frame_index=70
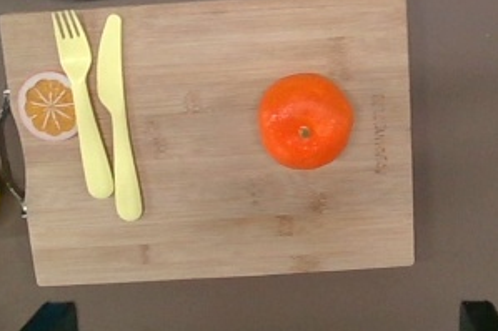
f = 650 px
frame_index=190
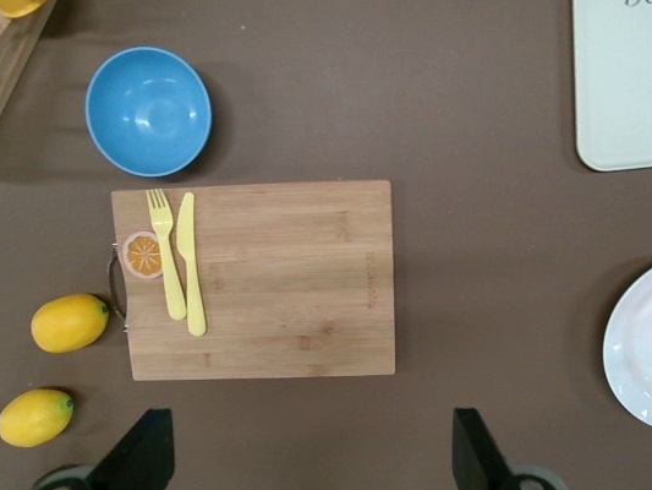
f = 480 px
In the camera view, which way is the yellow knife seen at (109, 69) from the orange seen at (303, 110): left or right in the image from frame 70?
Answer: left
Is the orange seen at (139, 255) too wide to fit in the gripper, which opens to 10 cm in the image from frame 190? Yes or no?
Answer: no
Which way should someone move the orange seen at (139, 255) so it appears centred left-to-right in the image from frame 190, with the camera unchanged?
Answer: right
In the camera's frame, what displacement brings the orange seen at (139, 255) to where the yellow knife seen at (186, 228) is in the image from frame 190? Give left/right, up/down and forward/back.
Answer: 5.7 cm right, 3.2 cm up and 0.5 cm back
